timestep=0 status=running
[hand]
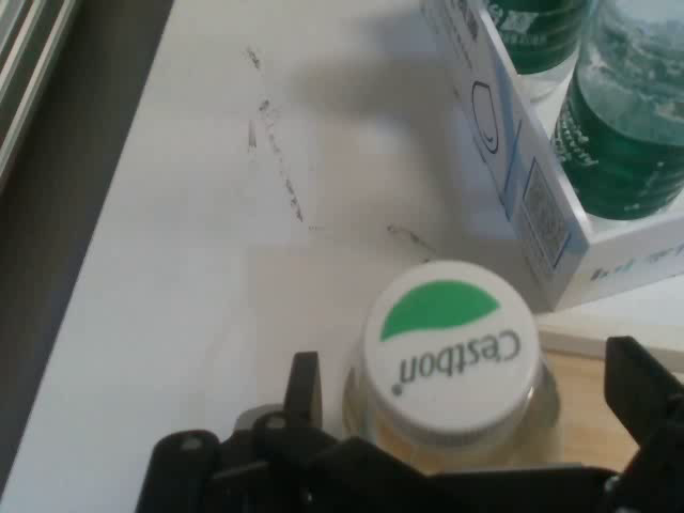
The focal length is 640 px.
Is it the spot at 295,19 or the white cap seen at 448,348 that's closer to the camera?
The white cap seen at 448,348
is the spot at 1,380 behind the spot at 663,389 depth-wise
Yes
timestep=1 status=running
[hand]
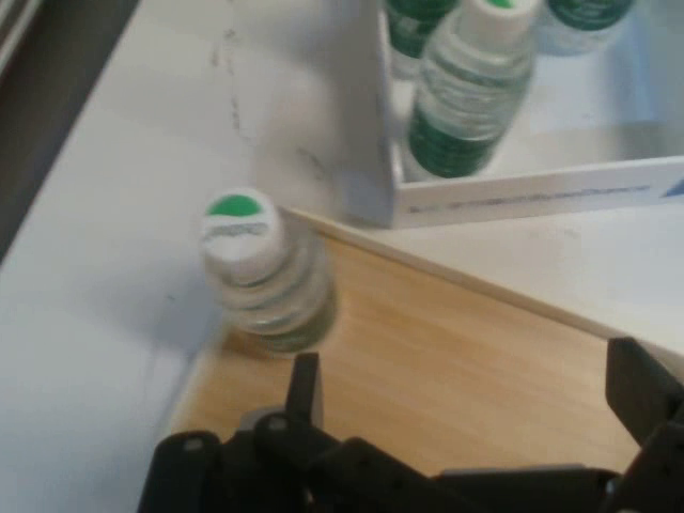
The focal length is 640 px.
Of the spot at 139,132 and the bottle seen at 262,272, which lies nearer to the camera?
The bottle seen at 262,272
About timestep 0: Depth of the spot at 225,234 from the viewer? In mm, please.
345 mm
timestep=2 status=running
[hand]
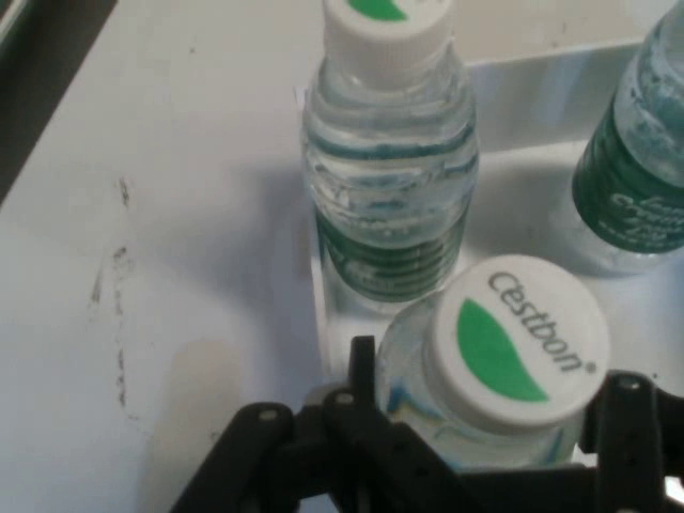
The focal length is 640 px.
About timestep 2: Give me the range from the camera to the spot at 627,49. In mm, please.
277 mm
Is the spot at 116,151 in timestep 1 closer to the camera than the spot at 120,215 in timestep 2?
No
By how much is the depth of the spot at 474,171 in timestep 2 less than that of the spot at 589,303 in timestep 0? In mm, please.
88 mm
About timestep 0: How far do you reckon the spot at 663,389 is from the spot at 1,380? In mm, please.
350 mm
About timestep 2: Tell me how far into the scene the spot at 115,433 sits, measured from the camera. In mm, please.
306 mm
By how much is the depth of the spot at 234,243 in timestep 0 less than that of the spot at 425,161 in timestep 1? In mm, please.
64 mm
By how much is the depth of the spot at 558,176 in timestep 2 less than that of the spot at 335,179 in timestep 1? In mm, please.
117 mm
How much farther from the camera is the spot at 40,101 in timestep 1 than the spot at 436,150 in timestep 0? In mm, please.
179 mm
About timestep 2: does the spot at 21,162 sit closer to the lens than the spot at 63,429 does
No
